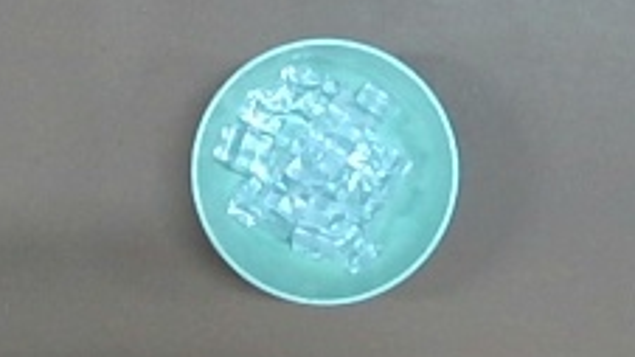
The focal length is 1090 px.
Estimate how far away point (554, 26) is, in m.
0.589
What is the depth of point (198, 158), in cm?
55.3
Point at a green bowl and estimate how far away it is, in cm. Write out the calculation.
Location: (411, 226)
Opposite edges: (192, 172), (459, 172)
Size in pixels = 459 - 192 = 267 px
Real size ≈ 13.7 cm
Distance from the camera = focal length · real size / size in pixels = 1090 · 13.7 / 267 = 55.9 cm
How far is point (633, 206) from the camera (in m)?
0.601
